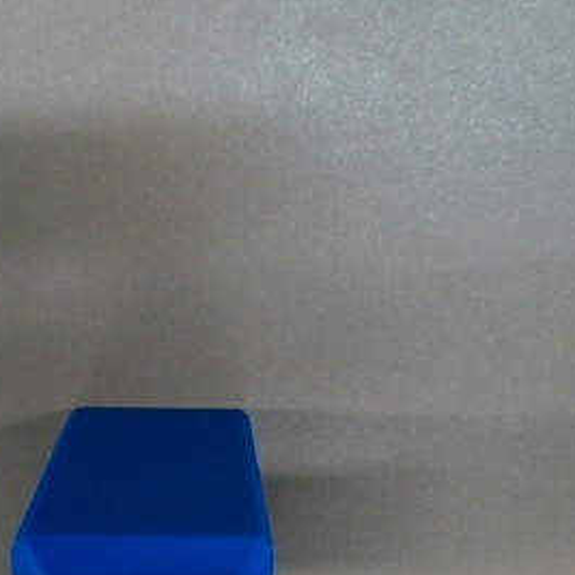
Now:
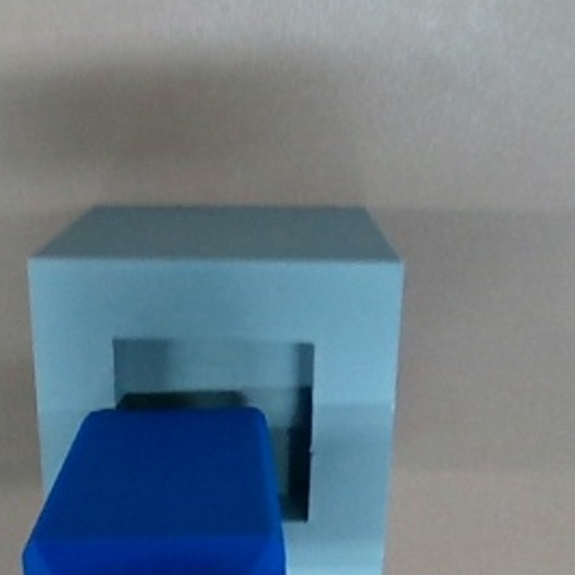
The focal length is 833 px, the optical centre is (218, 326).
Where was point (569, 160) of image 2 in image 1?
out of view
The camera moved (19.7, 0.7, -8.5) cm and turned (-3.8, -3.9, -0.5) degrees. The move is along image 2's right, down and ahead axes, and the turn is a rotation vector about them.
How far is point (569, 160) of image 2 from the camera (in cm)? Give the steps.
Match in image 1: out of view, so can't triangulate
Depth ~ 26.4 cm
